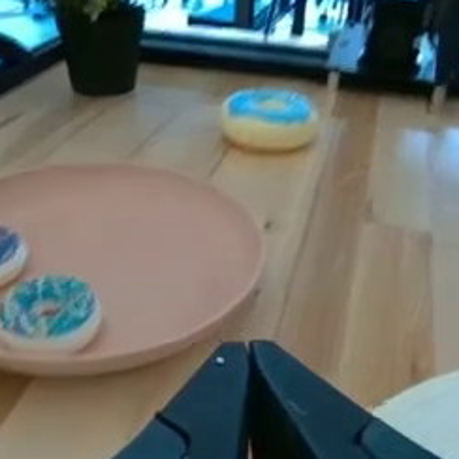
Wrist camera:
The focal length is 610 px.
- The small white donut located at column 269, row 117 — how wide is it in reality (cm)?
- I'd put it at 7.9 cm.
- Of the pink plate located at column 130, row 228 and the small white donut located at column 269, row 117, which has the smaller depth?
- The pink plate is nearer.
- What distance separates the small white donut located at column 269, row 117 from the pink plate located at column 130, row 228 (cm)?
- I get 18.1 cm.
